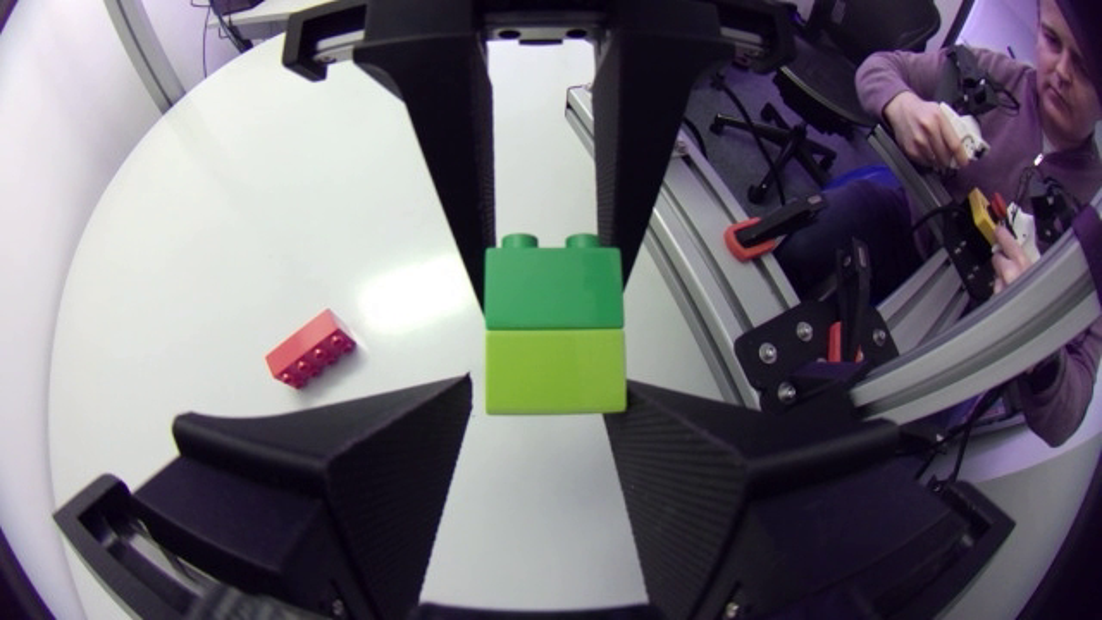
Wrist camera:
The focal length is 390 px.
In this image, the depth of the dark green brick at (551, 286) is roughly 8.9cm.
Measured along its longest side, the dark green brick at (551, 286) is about 3.1cm.
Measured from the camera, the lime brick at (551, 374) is 8.7cm away.
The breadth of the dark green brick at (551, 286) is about 1.8cm.
